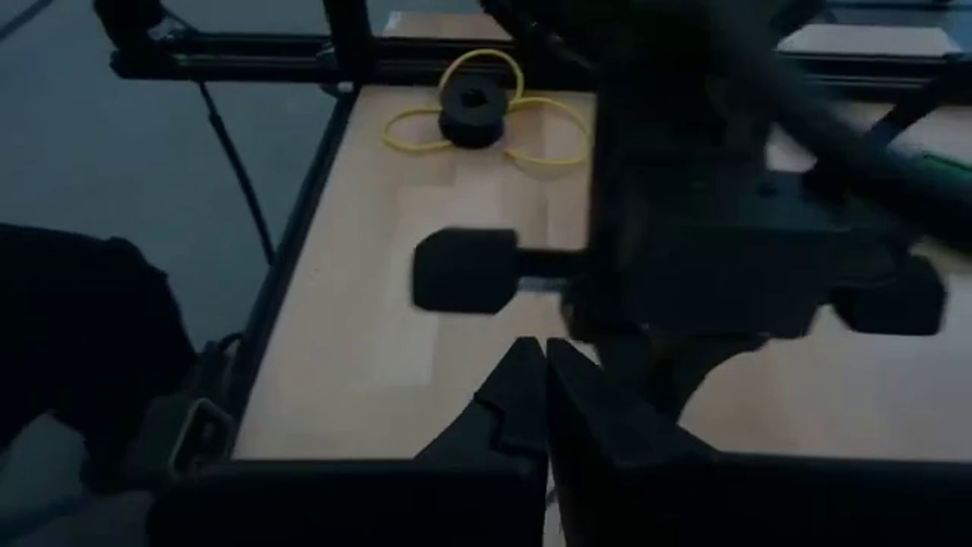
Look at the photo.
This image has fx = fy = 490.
Looking at the picture, what's the actual width of the small black spool, in inches? Answer: 2.3 inches
Find the distance between the small black spool and the camera. [inches] Answer: 19.0 inches
